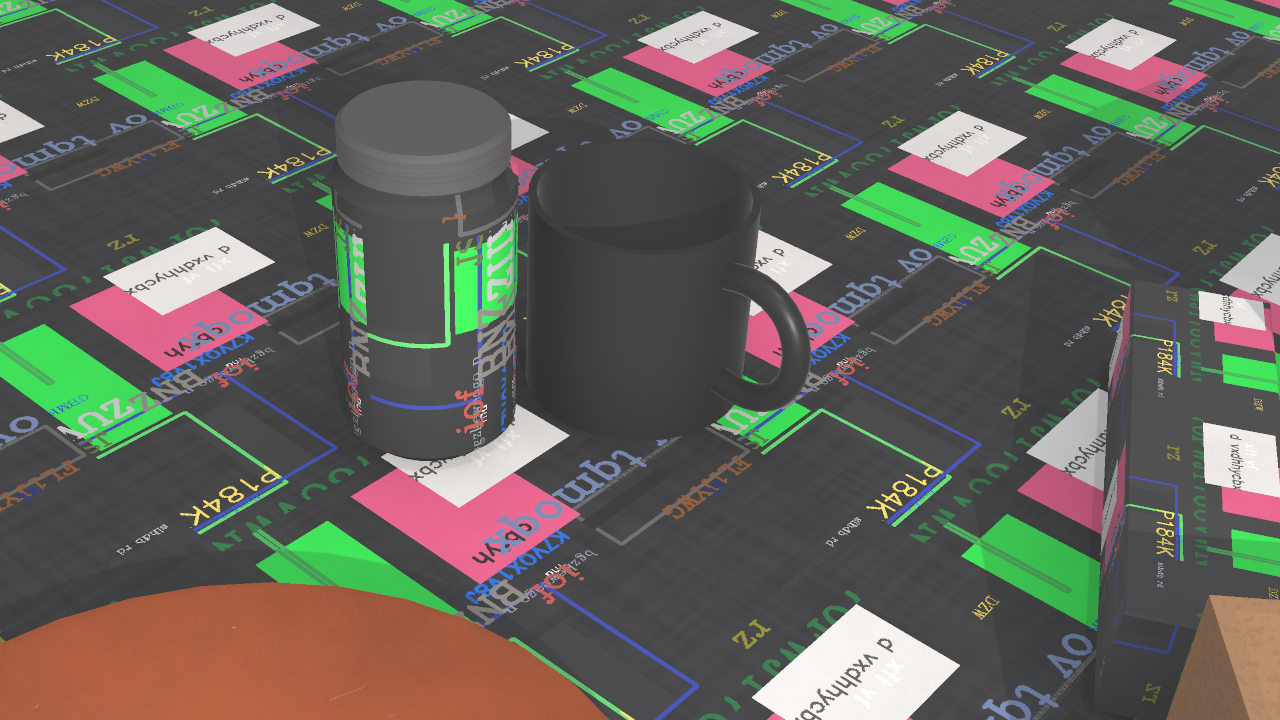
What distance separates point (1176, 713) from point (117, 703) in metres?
0.294

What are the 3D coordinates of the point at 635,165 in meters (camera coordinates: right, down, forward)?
(-0.002, -0.073, 0.618)

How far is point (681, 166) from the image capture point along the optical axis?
2.018 feet

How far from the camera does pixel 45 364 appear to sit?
612 mm

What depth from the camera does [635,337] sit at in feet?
1.861

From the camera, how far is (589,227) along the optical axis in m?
0.627

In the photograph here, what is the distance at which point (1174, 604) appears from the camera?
1.569 feet

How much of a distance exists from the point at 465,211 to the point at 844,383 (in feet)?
0.593

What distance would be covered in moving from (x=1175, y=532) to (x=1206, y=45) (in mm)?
480

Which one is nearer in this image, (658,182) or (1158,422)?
(1158,422)

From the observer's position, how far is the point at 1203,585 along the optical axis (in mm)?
486

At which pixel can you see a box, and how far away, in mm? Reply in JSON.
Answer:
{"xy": [1183, 484], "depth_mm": 524}

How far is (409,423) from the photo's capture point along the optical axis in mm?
561

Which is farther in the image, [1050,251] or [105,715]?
[1050,251]

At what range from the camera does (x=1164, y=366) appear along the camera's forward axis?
1.892ft

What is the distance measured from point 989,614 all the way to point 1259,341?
15.4 cm

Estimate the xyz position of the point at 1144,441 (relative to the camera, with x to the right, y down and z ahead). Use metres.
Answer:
(0.165, 0.027, 0.541)

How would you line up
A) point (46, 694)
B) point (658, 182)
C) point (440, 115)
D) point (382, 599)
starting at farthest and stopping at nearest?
point (658, 182), point (440, 115), point (382, 599), point (46, 694)
